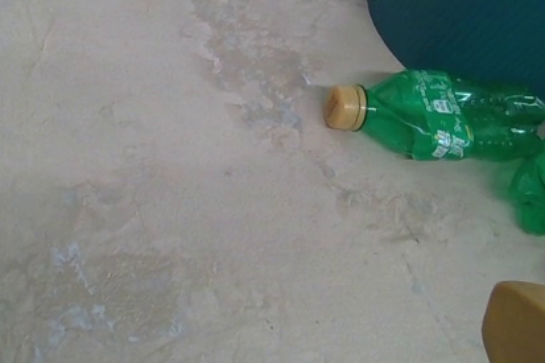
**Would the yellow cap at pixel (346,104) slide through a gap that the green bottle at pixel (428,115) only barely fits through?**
yes

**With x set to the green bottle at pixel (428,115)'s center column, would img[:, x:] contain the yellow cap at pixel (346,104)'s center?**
no

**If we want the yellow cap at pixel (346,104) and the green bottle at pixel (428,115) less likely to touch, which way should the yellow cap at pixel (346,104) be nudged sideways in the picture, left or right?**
left

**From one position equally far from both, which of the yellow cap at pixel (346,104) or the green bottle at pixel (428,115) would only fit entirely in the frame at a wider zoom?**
the green bottle

